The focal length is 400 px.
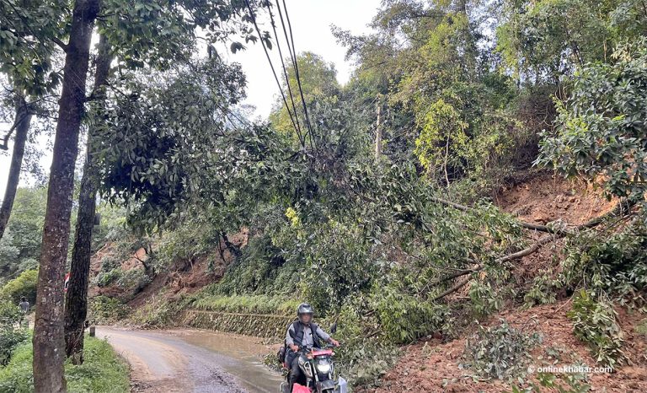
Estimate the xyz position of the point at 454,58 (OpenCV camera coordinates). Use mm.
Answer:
(4779, -5025, 14570)

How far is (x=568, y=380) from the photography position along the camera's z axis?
4.79 meters

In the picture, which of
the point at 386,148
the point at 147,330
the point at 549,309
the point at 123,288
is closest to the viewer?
the point at 549,309

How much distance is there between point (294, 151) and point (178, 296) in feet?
66.2

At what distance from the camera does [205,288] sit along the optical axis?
79.6 ft

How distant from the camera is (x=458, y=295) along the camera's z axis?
356 inches

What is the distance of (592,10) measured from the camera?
9797 mm

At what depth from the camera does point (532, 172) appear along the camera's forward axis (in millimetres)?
12445

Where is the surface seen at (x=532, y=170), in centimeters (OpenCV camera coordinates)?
(649, -80, 1238)

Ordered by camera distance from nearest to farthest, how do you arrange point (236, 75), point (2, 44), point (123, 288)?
point (2, 44) < point (236, 75) < point (123, 288)

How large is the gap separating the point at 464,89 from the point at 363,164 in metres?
7.52

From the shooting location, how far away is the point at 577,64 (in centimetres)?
1016

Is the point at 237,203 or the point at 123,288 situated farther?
the point at 123,288

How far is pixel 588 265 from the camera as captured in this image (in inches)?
285

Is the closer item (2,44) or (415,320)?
(2,44)

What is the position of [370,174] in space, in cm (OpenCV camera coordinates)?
(86, -40, 737)

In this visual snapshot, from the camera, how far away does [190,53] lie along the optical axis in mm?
7438

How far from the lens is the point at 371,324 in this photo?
898cm

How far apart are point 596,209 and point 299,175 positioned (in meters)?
7.44

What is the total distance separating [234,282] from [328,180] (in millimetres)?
16757

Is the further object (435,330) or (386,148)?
(386,148)

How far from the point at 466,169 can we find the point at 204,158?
9.92 metres

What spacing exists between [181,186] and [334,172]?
2590 millimetres
